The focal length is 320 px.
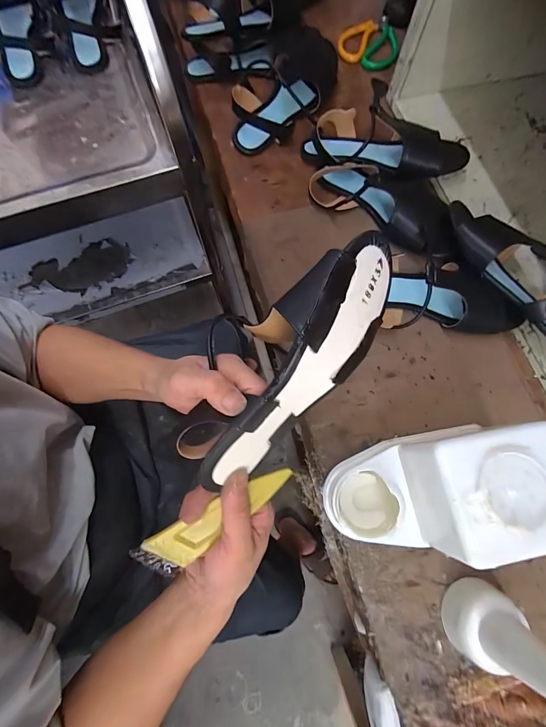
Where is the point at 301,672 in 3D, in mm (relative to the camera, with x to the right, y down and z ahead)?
(78, 840, 871)

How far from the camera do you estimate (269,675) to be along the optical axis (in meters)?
0.88

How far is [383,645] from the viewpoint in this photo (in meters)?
0.33

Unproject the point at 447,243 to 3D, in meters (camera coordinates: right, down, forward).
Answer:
(0.222, -0.153, 0.408)

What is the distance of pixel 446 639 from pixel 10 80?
0.96 metres

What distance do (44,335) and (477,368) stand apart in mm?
528

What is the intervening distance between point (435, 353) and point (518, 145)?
0.38 m

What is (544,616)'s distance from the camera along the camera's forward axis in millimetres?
336

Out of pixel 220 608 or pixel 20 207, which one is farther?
pixel 20 207

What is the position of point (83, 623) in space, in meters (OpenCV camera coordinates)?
(-0.234, 0.321, 0.395)

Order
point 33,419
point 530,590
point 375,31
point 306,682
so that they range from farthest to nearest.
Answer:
point 306,682, point 375,31, point 530,590, point 33,419

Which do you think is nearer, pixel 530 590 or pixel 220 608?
pixel 220 608

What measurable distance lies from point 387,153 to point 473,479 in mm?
477

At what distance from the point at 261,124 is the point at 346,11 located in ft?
1.39

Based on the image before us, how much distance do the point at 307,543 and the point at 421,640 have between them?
0.60 meters

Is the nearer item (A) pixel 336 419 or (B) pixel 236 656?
(A) pixel 336 419

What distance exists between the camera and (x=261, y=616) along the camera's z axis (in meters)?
0.51

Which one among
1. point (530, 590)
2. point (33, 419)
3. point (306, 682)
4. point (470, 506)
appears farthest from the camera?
point (306, 682)

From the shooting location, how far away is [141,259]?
2.414 ft

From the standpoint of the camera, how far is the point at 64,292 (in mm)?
712

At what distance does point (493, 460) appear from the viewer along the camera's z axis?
26.9cm

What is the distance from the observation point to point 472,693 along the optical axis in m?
0.32

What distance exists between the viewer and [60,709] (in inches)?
10.45
